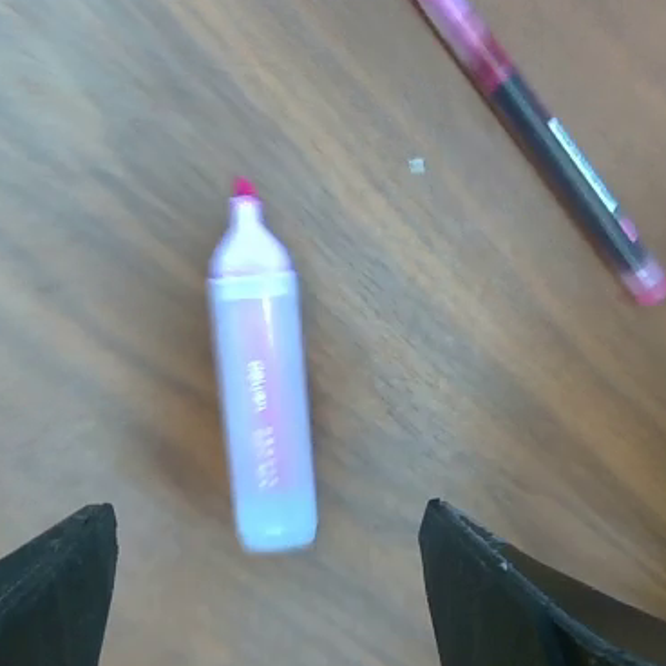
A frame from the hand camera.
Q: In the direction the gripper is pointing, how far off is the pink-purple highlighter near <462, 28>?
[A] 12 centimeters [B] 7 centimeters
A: [A] 12 centimeters
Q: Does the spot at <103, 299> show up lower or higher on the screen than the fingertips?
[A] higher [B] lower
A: [A] higher
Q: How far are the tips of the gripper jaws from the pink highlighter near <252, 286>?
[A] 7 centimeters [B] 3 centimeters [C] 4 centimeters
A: [A] 7 centimeters
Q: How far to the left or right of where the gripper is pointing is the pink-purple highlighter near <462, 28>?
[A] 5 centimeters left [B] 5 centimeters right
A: [B] 5 centimeters right
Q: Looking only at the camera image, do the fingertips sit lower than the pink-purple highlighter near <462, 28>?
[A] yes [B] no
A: [A] yes
